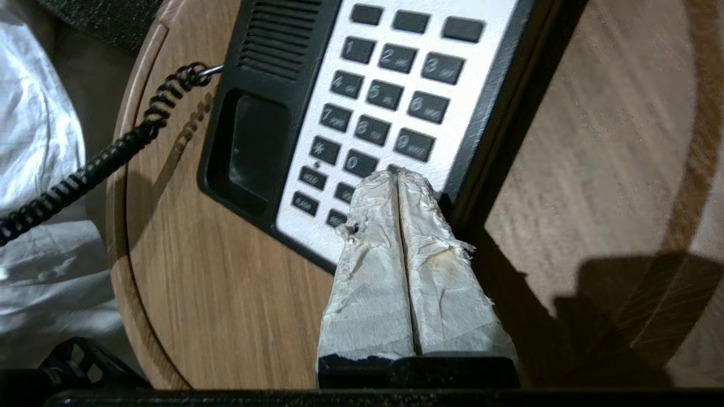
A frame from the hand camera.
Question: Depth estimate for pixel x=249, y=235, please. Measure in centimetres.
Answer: The estimated depth of pixel x=249, y=235 from the camera is 22.7 cm.

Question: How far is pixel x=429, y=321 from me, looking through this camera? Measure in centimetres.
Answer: The range from the camera to pixel x=429, y=321 is 7.5 cm.

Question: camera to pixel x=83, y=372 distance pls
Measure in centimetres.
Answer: The estimated depth of pixel x=83, y=372 from the camera is 44.2 cm.

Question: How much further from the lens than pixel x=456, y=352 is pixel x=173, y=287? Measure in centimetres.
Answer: Relative to the camera, pixel x=173, y=287 is deeper than pixel x=456, y=352 by 18.6 cm.

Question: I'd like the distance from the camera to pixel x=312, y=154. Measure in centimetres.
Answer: The camera sees pixel x=312, y=154 at a depth of 16.6 cm.

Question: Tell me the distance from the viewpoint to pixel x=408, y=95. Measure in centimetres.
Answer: Pixel x=408, y=95 has a depth from the camera of 14.2 cm.

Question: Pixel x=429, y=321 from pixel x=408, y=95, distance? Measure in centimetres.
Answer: Pixel x=429, y=321 and pixel x=408, y=95 are 9.5 cm apart.

